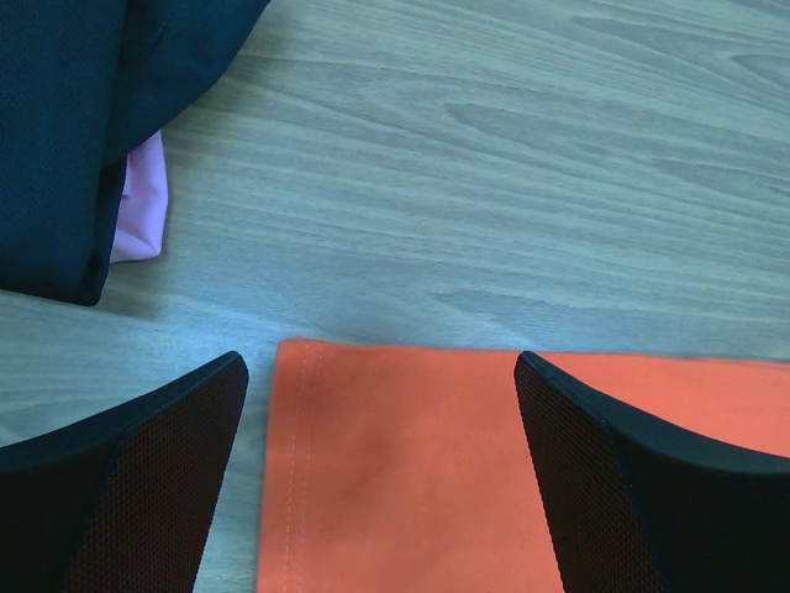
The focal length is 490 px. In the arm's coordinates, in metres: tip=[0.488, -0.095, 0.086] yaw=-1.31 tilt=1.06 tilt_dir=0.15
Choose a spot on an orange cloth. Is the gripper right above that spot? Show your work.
Orange cloth: at (401, 487)
Where the gripper would land: (356, 370)
Gap right in the picture ≈ 0.021 m
Gap up in the picture ≈ -0.050 m
Picture right, in the arm's axes = (cos(yaw), sin(yaw)) = (cos(-1.31), sin(-1.31)) = (0.258, -0.966)
Picture up, in the arm's axes = (-sin(yaw), cos(yaw)) = (0.966, 0.258)
Move = gap right × picture right + gap up × picture up = 0.021 × (0.258, -0.966) + (-0.050) × (0.966, 0.258) = (-0.043, -0.033) m
Goal = tip + move = (0.488, -0.095) + (-0.043, -0.033) = (0.445, -0.128) m
Distance to move = √((-0.043)² + (-0.033)²) = 0.054 m
Lined up (within 0.02 m)? 0.054 ≥ 0.02, so no
